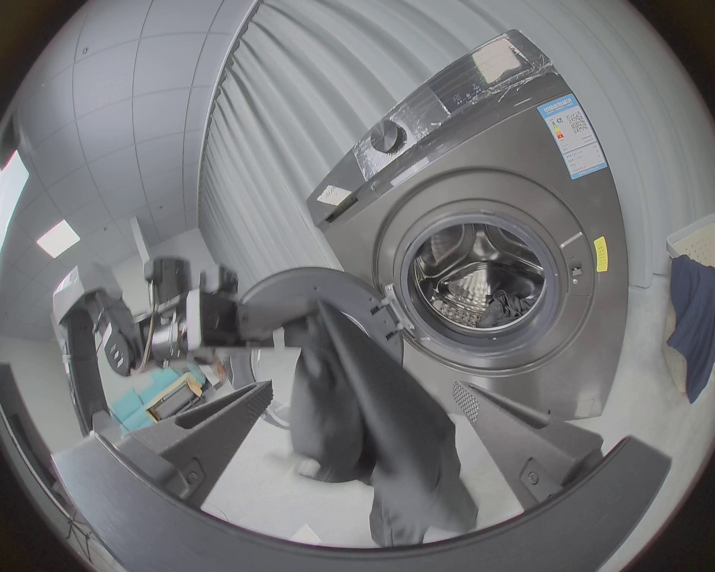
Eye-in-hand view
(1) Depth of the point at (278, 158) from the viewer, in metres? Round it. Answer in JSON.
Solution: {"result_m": 1.14}
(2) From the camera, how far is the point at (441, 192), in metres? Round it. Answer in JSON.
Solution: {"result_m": 0.30}
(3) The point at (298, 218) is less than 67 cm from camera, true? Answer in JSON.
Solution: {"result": false}
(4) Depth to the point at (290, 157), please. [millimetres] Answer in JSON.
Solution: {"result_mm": 1080}
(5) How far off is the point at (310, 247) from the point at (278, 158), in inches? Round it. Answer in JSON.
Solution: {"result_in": 27}
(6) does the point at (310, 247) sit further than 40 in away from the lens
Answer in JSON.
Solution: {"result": true}
